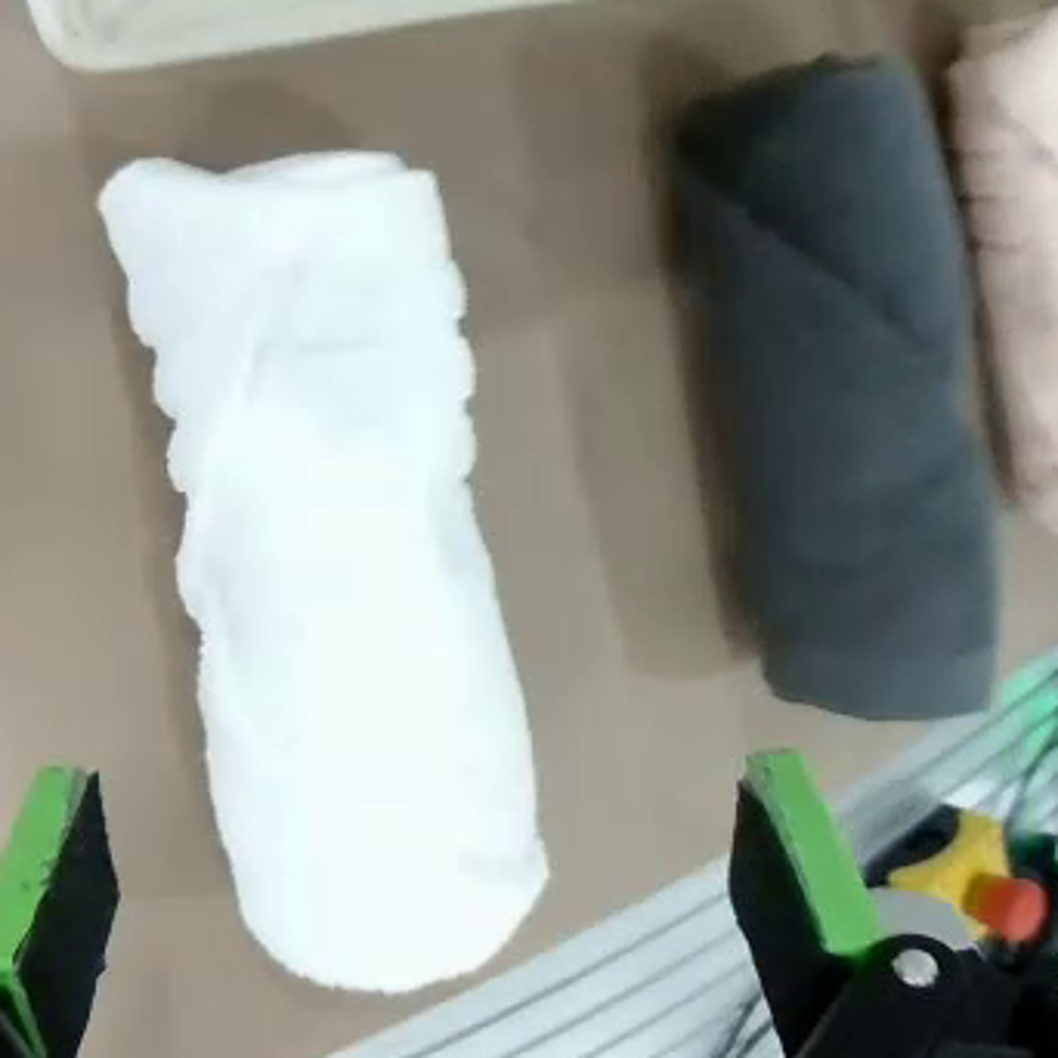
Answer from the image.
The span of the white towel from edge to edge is 0.07 m.
